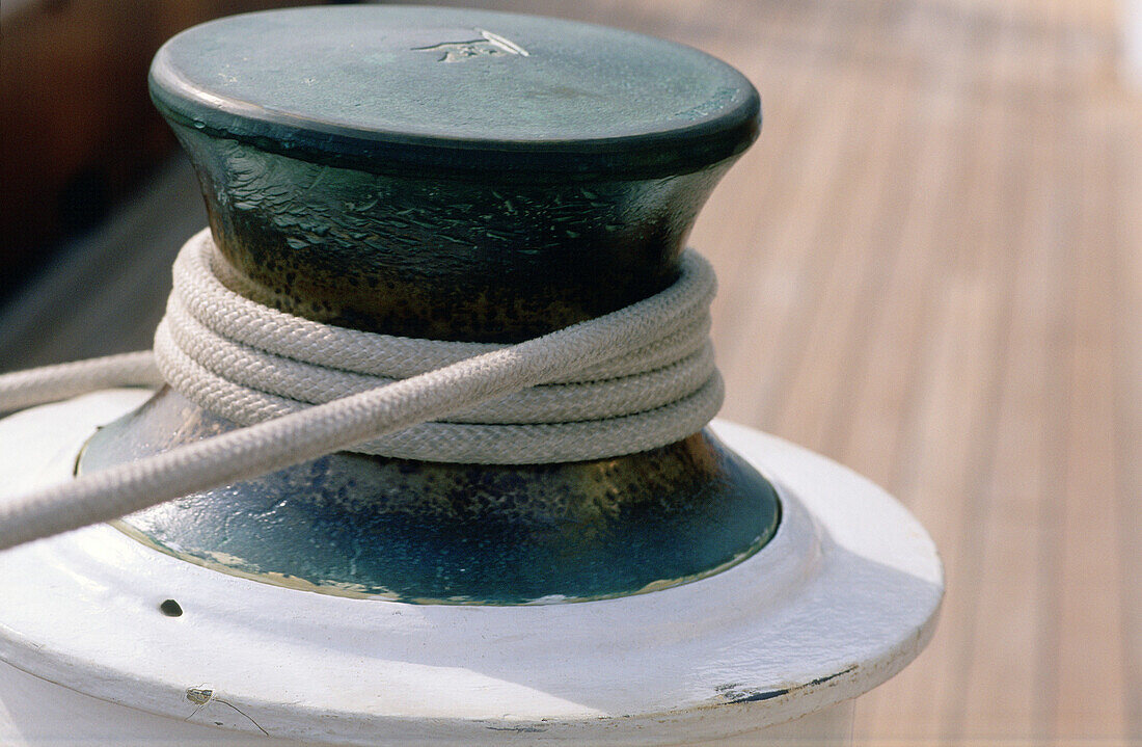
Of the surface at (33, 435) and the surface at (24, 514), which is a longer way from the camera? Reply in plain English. Between the surface at (24, 514) and the surface at (33, 435), the one that lies farther from the camera is the surface at (33, 435).
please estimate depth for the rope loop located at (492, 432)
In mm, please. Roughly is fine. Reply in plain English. In this image, the depth of the rope loop located at (492, 432) is roughly 618 mm.
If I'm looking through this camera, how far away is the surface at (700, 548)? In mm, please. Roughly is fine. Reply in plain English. From where the picture was taken, the surface at (700, 548) is about 641 mm away.
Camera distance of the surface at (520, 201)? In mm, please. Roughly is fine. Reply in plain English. Seen from the camera, the surface at (520, 201) lies at a depth of 600 mm.
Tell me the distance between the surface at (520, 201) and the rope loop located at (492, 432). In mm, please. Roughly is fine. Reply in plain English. A string stretched from the surface at (520, 201) to the rope loop located at (492, 432) would measure 73 mm.
